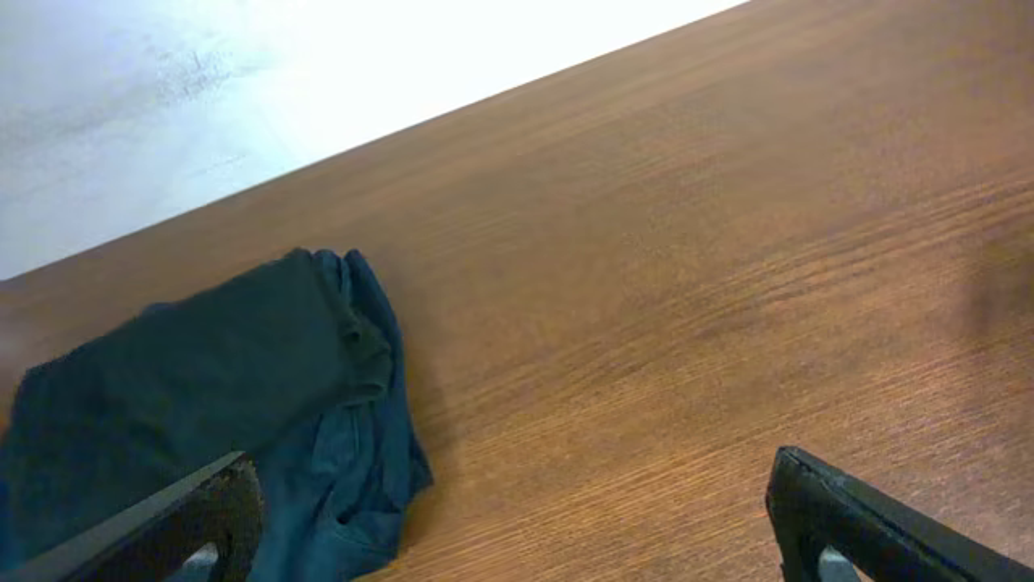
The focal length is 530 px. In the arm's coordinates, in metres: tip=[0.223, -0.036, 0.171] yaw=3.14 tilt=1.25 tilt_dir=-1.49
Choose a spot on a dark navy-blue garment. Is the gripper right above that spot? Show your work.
Dark navy-blue garment: at (212, 403)
Going straight down, the gripper lands: below the image
Offset right in the image: about -0.207 m
Offset up in the image: about 0.119 m
Image right, in the arm's axes = (cos(yaw), sin(yaw)) = (cos(3.14), sin(3.14)) = (-1.000, 0.002)
Image up, in the arm's axes = (-sin(yaw), cos(yaw)) = (-0.002, -1.000)
Move = offset right * image right + offset up * image up = -0.207 * (-1.000, 0.002) + 0.119 * (-0.002, -1.000) = (0.207, -0.119) m
New position = tip + move = (0.223, -0.036) + (0.207, -0.119) = (0.430, -0.155) m
Length of the move = sqrt(0.207^2 + (-0.119)^2) = 0.239 m
Lined up (within 0.02 m)? 0.239 >= 0.02, so no
